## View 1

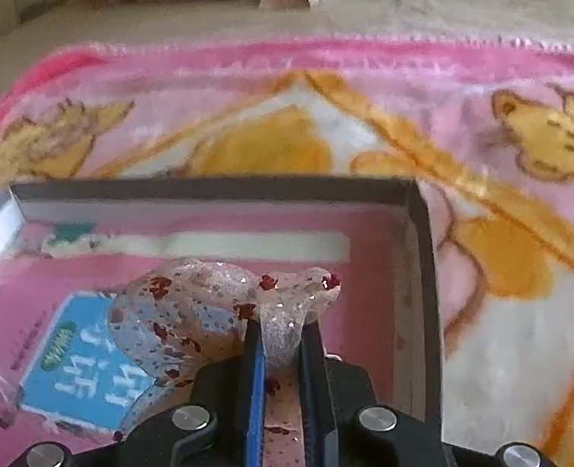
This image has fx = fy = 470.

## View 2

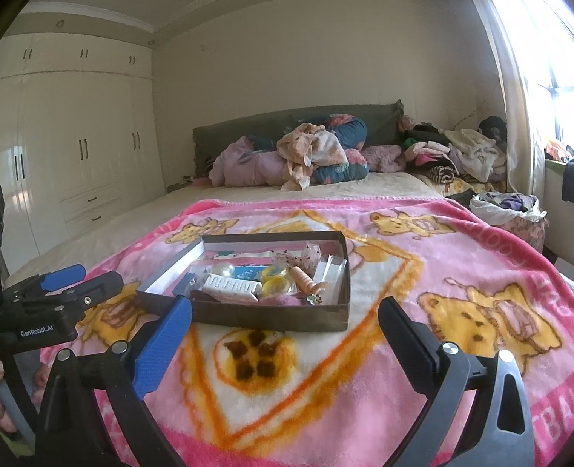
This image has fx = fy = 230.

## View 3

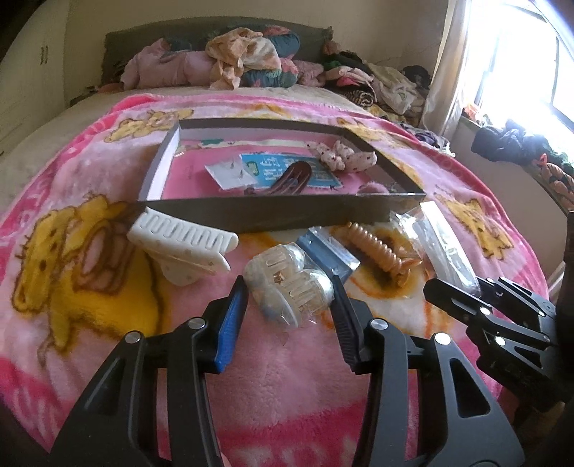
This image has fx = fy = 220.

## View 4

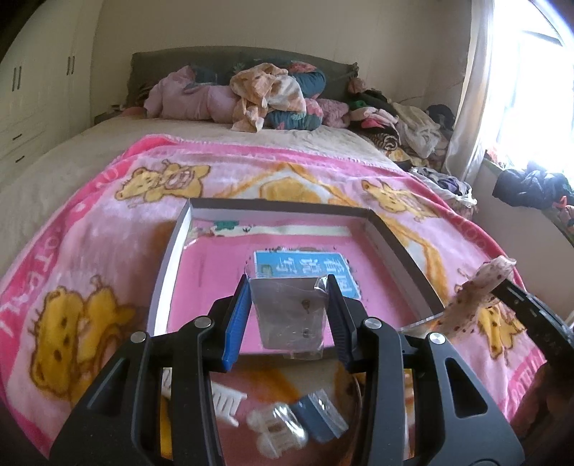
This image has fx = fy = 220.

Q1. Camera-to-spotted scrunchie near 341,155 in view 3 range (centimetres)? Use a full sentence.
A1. The z-distance from the camera to the spotted scrunchie near 341,155 in view 3 is 29.2cm.

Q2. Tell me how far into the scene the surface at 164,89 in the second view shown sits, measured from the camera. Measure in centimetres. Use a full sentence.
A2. The estimated depth of the surface at 164,89 in the second view shown from the camera is 229.9cm.

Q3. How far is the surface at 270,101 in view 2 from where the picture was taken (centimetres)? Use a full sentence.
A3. Relative to the camera, the surface at 270,101 in view 2 sits at a depth of 213.4cm.

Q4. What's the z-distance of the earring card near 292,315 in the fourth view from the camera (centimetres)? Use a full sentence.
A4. The range from the camera to the earring card near 292,315 in the fourth view is 11.1cm.

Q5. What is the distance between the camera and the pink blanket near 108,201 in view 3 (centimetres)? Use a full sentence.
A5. The pink blanket near 108,201 in view 3 appears at a camera distance of 18.1cm.

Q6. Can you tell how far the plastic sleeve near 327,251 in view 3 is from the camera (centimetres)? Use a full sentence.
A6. The plastic sleeve near 327,251 in view 3 sits 14.3cm from the camera.

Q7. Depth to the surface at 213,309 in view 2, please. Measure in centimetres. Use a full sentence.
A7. The distance between the camera and the surface at 213,309 in view 2 comes out to 25.7cm.

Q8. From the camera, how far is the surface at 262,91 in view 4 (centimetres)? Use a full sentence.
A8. The distance between the camera and the surface at 262,91 in view 4 comes out to 94.7cm.

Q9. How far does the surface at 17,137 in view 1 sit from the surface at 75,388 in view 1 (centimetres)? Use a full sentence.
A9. The estimated distance from the surface at 17,137 in view 1 to the surface at 75,388 in view 1 is 41.5cm.

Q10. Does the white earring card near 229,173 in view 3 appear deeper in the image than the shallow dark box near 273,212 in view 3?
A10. Yes

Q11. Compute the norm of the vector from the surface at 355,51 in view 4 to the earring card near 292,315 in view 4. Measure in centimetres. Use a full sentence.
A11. The direct distance between the surface at 355,51 in view 4 and the earring card near 292,315 in view 4 works out to 243.5cm.

